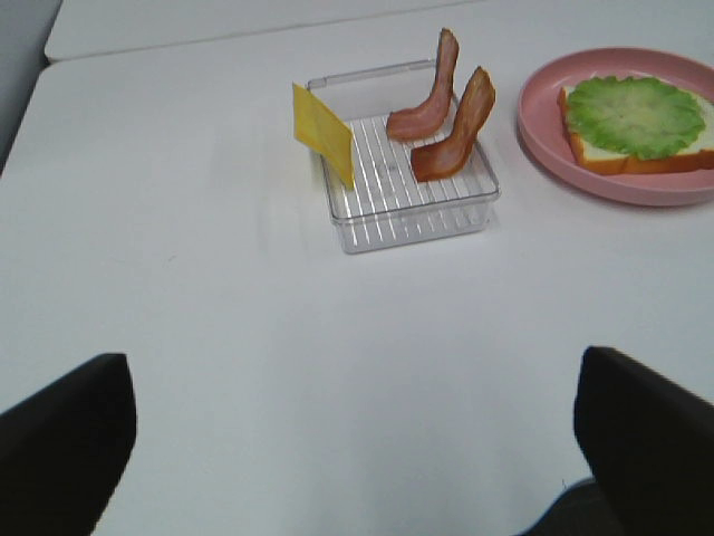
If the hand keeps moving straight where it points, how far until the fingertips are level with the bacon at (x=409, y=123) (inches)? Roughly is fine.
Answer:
17
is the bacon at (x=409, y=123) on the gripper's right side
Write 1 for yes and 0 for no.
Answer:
1
